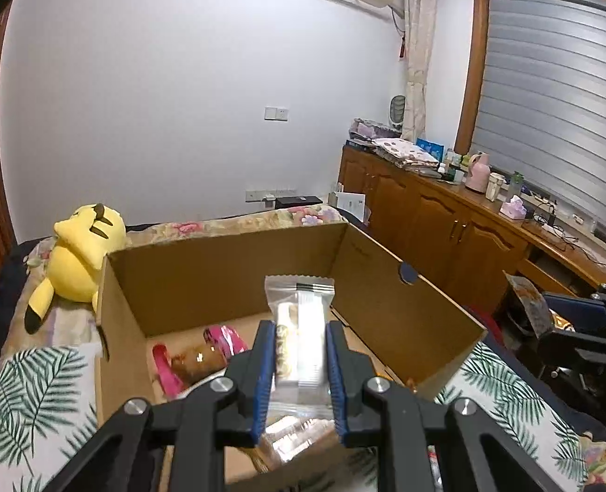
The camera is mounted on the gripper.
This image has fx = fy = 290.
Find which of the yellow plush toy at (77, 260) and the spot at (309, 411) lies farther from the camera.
the yellow plush toy at (77, 260)
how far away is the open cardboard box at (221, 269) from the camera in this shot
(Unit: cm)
32 cm
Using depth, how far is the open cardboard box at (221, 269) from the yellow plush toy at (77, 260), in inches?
23 in
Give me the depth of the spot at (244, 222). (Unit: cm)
122 cm
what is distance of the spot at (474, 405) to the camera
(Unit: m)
0.06 m
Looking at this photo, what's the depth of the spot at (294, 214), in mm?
1347 mm
